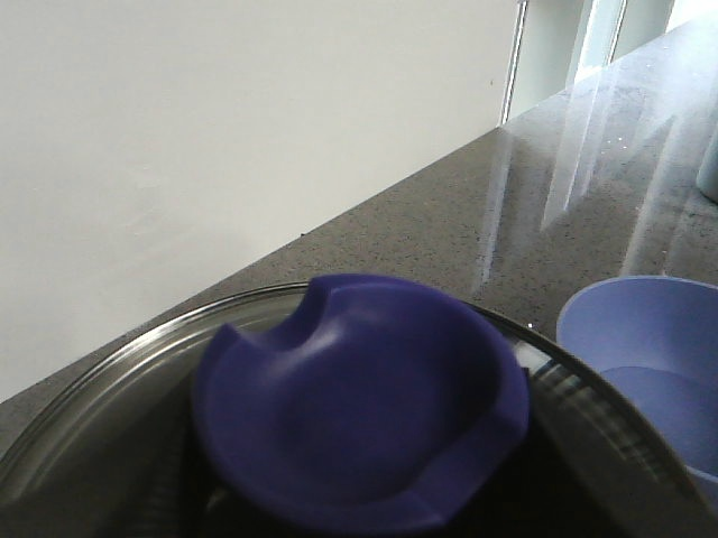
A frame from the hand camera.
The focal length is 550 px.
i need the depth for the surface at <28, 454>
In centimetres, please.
14.3 centimetres
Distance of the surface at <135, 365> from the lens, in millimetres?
166 millimetres
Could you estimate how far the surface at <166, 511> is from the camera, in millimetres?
92 millimetres
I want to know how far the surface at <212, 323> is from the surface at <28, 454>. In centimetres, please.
6.0 centimetres
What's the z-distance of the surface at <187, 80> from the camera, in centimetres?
35.6 centimetres
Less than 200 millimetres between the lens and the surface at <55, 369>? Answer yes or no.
No
